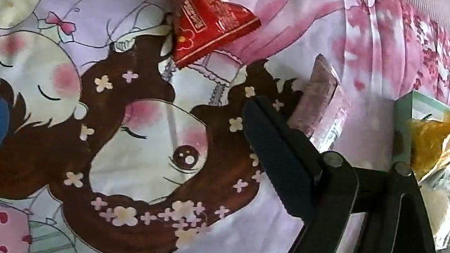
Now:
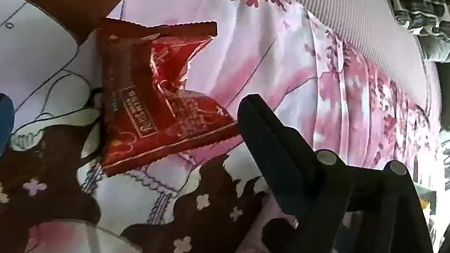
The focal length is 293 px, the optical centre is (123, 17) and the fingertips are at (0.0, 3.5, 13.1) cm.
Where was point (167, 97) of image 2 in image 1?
[208, 3]
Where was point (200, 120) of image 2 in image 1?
[232, 16]
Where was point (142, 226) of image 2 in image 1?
[205, 106]
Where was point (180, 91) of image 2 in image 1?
[218, 0]
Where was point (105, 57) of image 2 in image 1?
out of view
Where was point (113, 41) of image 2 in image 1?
out of view
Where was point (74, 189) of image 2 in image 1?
[156, 77]
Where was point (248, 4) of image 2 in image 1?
out of view
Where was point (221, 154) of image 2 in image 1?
[262, 58]
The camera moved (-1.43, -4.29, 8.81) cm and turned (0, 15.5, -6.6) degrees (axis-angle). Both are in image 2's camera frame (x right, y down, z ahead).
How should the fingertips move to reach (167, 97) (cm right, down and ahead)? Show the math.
Same point in image 1: (208, 3)
Lens distortion: small
Without the rotation = (208, 3) rotated by (0, -15.5, 6.6) degrees = (128, 9)
Shift in y = 9 − 97 = -88 px
Pixels from centre = 9 − 17 = -8 px
Depth = (focal length × move down − pixels from centre × move ahead) ÷ shift = (293 × (-4.29) − (-8) × 8.81) ÷ (-88) = (-1256.97 − (-70.48)) ÷ (-88) = -1186.49 ÷ (-88) = 13.5 cm
Right of the camera = (x − centre x) × depth ÷ focal length = (167 − 123) × 13.5 ÷ 293 = 2.0 cm
Down from the camera = (y − centre y) × depth ÷ focal length = (97 − 17) × 13.5 ÷ 293 = 3.7 cm
Offset = (right, down, depth) − fingertips = (2.0, 3.7, 13.5) − (0.0, 3.5, 13.1) = (2.0, 0.2, 0.4) cm
Between the fingers? maybe
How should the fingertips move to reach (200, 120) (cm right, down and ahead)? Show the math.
Same point in image 1: (232, 16)
Lens distortion: small
Without the rotation = (232, 16) rotated by (0, -15.5, 6.6) degrees = (148, 23)
Shift in y = 23 − 120 = -97 px
Pixels from centre = 23 − 17 = 6 px
Depth = (focal length × move down − pixels from centre × move ahead) ÷ shift = (293 × (-4.29) − 6 × 8.81) ÷ (-97) = (-1256.97 − 52.86) ÷ (-97) = -1309.83 ÷ (-97) = 13.5 cm
Right of the camera ≈ 3.8 cm
Down from the camera ≈ 5.1 cm
Offset = (right, down, depth) − fingertips = (3.8, 5.1, 13.5) − (0.0, 3.5, 13.1) = (3.8, 1.6, 0.4) cm
Between the fingers? maybe
